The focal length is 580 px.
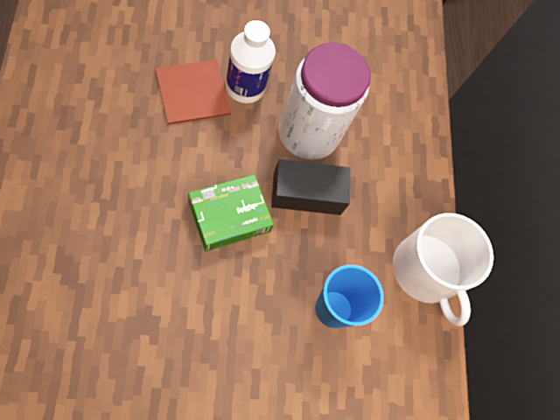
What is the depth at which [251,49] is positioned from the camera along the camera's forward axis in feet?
2.32

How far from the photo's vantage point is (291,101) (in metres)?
0.70

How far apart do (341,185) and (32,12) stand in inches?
19.43

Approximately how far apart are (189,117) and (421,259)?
0.35 meters

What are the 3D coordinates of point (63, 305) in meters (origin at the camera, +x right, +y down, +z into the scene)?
(-0.253, 0.112, 0.661)

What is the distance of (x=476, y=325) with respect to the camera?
1064 millimetres

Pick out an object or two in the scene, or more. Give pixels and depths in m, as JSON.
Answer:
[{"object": "jar", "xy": [324, 100], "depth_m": 0.650}, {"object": "cup", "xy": [349, 297], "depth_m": 0.714}, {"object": "bottle", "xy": [249, 63], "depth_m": 0.717}, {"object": "block", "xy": [311, 187], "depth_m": 0.722}]

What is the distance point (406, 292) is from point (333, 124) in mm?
232

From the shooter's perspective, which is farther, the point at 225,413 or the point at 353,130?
the point at 353,130

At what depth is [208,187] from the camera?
713mm

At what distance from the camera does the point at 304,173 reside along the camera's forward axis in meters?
0.73

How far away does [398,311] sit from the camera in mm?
730

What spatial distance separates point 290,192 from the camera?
715mm

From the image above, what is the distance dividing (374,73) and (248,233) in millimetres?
325

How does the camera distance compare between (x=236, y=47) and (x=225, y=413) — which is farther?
(x=236, y=47)

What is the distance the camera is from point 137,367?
652 millimetres

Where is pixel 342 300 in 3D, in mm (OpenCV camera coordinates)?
(77, 112, 719)
